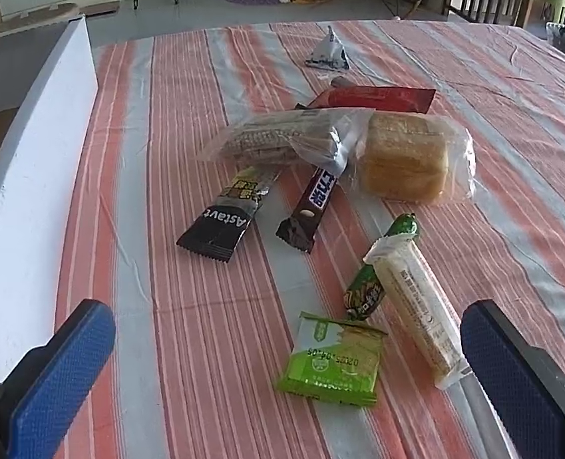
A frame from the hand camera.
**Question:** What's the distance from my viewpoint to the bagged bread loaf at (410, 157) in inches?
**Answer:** About 12.2 in.

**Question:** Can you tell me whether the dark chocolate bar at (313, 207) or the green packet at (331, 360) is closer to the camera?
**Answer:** The green packet.

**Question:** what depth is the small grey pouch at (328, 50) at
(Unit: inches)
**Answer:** About 19.5 in.

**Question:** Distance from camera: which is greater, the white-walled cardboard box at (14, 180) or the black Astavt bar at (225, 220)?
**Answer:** The black Astavt bar.

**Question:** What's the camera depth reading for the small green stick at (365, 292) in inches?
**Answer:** About 9.9 in.

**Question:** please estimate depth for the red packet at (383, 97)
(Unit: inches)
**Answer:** About 14.9 in.

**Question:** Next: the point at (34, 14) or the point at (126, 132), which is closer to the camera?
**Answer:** The point at (126, 132).

